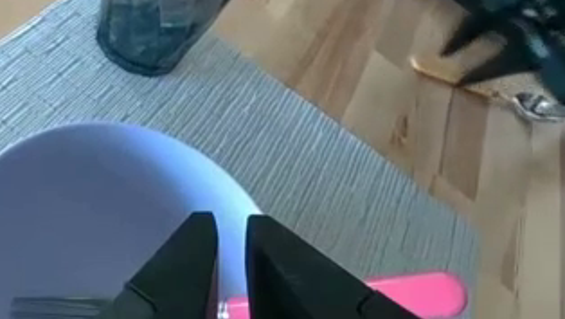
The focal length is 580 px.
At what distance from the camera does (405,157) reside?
0.514 metres

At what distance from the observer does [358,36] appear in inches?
23.14

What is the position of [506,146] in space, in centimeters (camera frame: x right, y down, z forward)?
(21.7, -1.3, 61.5)

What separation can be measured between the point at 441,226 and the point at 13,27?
13.97 inches

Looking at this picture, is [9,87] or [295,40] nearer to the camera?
[9,87]

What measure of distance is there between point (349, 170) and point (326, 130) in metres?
0.038

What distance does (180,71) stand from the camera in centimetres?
42.7

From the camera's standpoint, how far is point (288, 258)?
0.087 m

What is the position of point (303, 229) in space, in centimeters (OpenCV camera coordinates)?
(1.2, 4.7, 40.5)

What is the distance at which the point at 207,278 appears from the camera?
78mm

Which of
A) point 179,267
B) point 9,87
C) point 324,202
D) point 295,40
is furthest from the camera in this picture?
point 295,40

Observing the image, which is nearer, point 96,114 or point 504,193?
point 96,114

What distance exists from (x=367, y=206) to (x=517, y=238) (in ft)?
0.520

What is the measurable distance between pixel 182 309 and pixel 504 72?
525 mm

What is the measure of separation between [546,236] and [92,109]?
414mm

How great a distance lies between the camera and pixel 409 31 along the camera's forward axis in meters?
0.651

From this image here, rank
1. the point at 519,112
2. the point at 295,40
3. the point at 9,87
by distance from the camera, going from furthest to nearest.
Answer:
the point at 519,112 > the point at 295,40 > the point at 9,87

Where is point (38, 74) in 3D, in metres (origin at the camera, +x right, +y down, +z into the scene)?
(-0.157, -0.054, 0.355)

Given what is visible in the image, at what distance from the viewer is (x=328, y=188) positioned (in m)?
0.441

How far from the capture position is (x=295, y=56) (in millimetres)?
515

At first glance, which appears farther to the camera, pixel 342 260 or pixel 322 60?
pixel 322 60

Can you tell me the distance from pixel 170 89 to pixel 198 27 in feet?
0.179

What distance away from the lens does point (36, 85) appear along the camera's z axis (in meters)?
0.350
